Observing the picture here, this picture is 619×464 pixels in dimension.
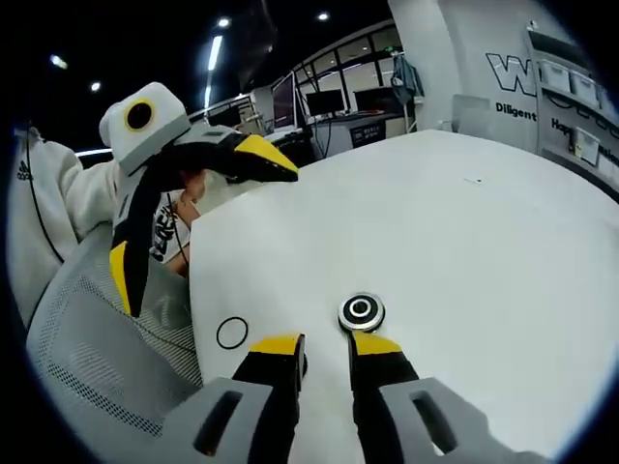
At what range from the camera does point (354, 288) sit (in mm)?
217

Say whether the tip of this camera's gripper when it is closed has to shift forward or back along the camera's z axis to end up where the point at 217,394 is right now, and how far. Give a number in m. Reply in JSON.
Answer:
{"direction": "back", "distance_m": 0.078}

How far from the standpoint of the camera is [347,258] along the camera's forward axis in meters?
0.259

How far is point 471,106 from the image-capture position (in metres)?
1.353

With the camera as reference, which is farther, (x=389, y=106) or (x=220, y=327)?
(x=389, y=106)

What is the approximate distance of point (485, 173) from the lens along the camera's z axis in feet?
1.217

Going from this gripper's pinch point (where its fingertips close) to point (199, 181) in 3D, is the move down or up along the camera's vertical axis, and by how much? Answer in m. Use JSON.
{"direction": "up", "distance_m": 0.117}

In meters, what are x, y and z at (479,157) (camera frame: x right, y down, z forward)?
(0.512, -0.256, 0.467)

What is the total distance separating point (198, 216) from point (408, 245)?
2.670 ft

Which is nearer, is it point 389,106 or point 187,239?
point 187,239

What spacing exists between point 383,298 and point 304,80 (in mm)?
5622

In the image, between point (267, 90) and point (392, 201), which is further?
point (267, 90)

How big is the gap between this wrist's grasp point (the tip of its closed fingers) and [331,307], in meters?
0.080

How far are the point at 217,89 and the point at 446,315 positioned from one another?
572.4 cm

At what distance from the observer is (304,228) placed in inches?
13.46

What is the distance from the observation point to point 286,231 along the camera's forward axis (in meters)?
0.346

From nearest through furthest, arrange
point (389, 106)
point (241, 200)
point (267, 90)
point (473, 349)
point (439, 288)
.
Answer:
point (473, 349)
point (439, 288)
point (241, 200)
point (389, 106)
point (267, 90)

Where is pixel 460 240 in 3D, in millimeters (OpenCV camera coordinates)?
(192, 4, 229)

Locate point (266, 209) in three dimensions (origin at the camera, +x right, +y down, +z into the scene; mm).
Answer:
(-117, -63, 446)

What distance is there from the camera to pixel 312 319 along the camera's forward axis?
197 millimetres

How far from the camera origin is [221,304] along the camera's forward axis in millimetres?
241

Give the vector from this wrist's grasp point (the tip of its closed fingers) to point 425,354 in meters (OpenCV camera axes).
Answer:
(0.086, 0.038, 0.011)

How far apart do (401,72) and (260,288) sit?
255.5cm

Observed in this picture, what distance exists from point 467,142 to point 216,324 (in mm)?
980

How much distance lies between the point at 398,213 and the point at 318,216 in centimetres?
14.0

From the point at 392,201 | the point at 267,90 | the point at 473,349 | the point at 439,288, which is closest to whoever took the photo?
the point at 473,349

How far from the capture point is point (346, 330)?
17.0 centimetres
